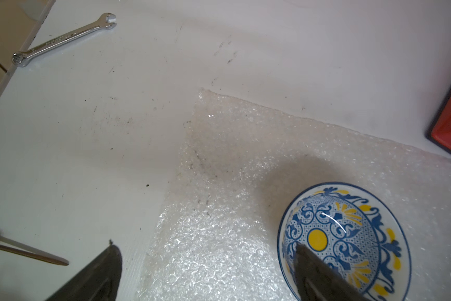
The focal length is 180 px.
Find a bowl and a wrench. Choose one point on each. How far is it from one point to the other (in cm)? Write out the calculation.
Bowl: pixel (336, 219), depth ~ 20.8 cm
Wrench: pixel (21, 58), depth ~ 27.3 cm
Difference across the image ~ 49.3 cm
Depth difference = 27.3 - 20.8 = 6.5 cm
Total distance = sqrt(difference across the image**2 + depth difference**2) = sqrt(49.3**2 + 6.5**2) = 49.7 cm
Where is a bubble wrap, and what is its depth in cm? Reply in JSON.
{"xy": [256, 153], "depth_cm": 23.6}
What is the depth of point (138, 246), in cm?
21.8
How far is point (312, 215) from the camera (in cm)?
21.3
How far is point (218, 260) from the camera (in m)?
0.21
